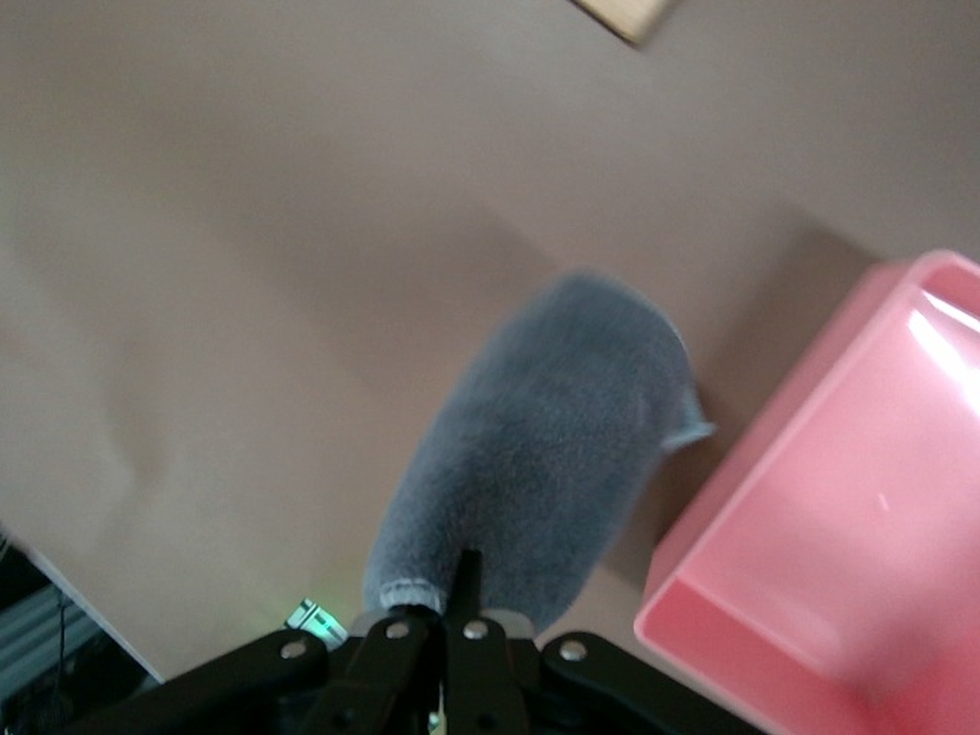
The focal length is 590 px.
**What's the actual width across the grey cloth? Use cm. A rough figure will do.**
7

